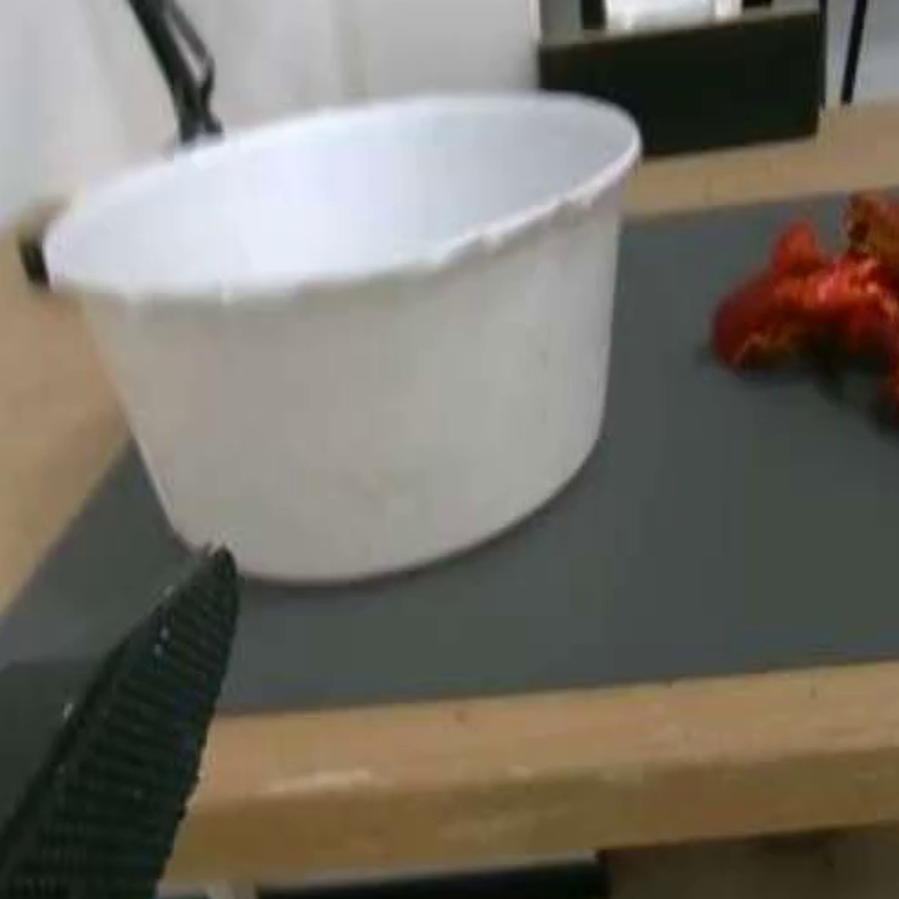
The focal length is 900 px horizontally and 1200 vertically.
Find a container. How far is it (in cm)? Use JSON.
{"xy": [350, 326], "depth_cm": 28.1}
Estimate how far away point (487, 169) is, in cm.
47.5
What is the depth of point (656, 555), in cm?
31.7
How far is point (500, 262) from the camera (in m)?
0.292
